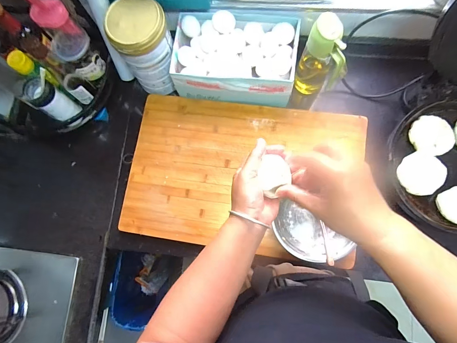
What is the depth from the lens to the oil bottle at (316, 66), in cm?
57.5
